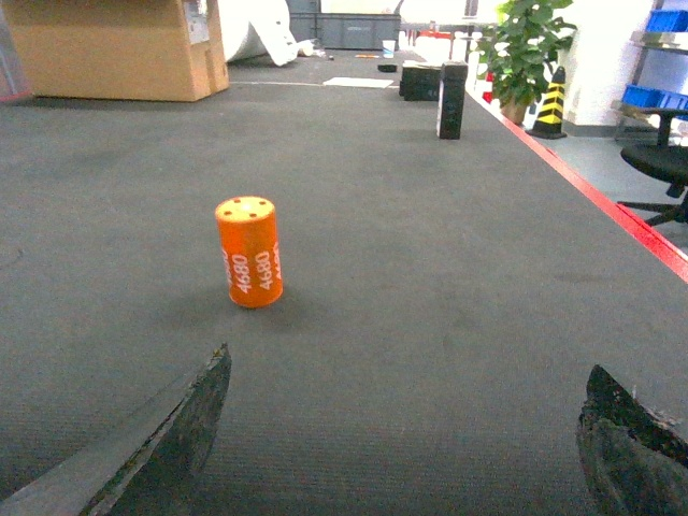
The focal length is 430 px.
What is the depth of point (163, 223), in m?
0.50
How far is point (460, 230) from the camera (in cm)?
49.5
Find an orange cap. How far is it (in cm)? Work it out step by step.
Position in the image: (249, 253)
Edge pixels: (243, 196), (257, 308)
Span in the image = sqrt((257 - 243)**2 + (308 - 196)**2) = 113 px
True span ~ 9.2 cm
Distance from the camera = focal length * true span / span in the image = 430 * 9.2 / 113 = 35.0 cm
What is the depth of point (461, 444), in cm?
26.1
